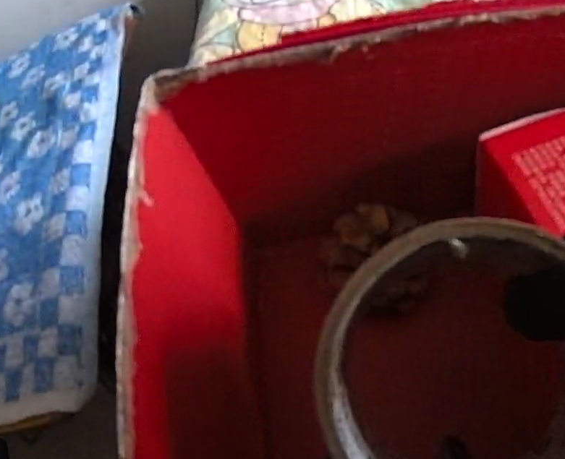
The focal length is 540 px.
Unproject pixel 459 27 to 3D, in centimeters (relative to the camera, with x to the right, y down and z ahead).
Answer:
(5.9, -7.5, 17.7)

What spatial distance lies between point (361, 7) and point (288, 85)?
0.26 m

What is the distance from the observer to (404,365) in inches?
9.38

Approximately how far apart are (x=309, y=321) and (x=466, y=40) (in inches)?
5.98

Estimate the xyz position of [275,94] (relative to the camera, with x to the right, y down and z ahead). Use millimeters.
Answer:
(-4, -52, 203)

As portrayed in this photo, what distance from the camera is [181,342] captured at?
18.3 cm

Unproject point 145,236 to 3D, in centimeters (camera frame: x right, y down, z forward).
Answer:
(-4.5, 0.1, 17.4)

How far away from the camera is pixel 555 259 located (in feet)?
0.40

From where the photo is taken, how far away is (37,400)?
337 mm

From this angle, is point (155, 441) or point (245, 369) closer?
point (155, 441)

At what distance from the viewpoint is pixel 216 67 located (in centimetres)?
19.3

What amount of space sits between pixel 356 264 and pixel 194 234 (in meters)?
0.08

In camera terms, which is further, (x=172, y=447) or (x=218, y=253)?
(x=218, y=253)

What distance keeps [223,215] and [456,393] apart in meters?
0.14

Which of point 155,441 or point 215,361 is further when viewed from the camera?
point 215,361

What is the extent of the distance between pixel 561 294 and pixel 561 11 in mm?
116

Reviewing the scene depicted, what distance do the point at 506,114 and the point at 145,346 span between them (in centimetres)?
17.0

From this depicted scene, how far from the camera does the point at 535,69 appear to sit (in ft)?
0.63

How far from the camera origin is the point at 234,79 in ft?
0.64

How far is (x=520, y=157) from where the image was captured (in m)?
0.19

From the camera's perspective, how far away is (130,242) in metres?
0.16
